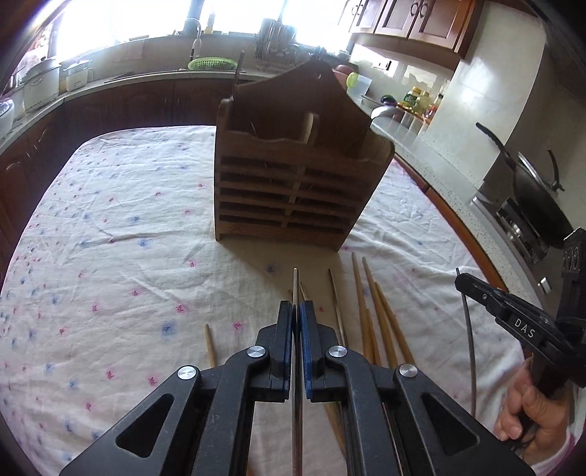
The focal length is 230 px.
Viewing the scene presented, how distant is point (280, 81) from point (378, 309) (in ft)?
0.941

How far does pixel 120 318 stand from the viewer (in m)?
0.173

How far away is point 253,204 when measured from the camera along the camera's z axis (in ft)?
0.785

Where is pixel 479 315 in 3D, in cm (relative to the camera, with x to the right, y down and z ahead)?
(34.9, 12.4, 31.2)

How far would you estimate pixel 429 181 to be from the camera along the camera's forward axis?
568 mm

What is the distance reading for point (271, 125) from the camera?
0.218m

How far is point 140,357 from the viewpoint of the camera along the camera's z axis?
0.520 feet

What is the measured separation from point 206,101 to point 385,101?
109.8 centimetres

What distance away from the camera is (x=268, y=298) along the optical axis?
0.240m

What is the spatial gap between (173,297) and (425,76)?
5.488 feet

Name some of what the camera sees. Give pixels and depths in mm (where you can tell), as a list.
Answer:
- wooden holder (293, 175): 217 mm
- wok (538, 198)

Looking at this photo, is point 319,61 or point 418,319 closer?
point 319,61

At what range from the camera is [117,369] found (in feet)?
0.462

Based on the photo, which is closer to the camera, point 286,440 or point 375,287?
point 286,440

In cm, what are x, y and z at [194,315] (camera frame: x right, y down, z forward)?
(-9.8, 6.5, 20.4)

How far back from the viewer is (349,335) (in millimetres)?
235

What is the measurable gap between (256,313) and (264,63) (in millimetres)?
1676

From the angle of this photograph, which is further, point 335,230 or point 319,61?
point 335,230
